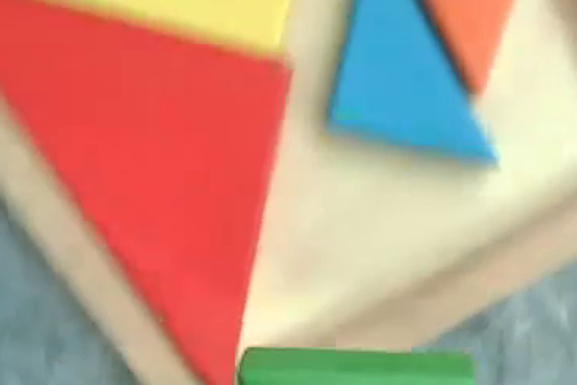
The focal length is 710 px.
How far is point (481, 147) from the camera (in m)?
0.137
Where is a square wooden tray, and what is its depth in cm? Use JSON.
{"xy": [387, 245], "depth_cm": 14.9}
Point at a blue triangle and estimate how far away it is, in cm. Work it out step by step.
Pixel: (401, 92)
Edge pixels: (333, 95), (438, 43)
Apparent size = sqrt((438 - 333)^2 + (95 - 43)^2) = 117 px
Real size ≈ 2.1 cm
Distance = focal length * real size / apparent size = 710 * 2.1 / 117 = 12.7 cm
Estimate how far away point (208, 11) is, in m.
0.127
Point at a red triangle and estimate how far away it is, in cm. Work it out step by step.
Pixel: (155, 123)
Edge pixels: (67, 186), (250, 57)
Apparent size = sqrt((250 - 67)^2 + (186 - 57)^2) = 224 px
Real size ≈ 4.3 cm
Distance = focal length * real size / apparent size = 710 * 4.3 / 224 = 13.6 cm
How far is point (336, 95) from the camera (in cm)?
13.3
